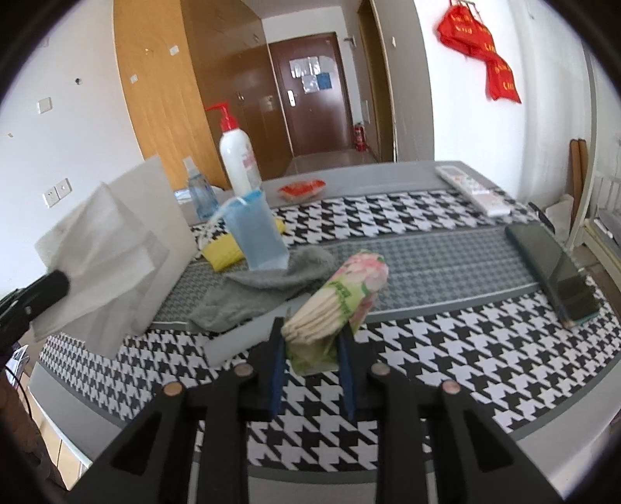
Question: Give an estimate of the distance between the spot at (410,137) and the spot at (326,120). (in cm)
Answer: About 230.1 cm.

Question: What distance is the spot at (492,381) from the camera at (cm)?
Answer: About 11.9 cm.

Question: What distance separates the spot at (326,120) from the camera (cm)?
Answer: About 322.1 cm.

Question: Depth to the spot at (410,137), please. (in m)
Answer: About 1.412 m.

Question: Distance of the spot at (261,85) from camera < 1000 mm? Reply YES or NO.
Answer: NO.

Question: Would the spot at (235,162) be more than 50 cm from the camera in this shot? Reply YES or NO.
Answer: NO.

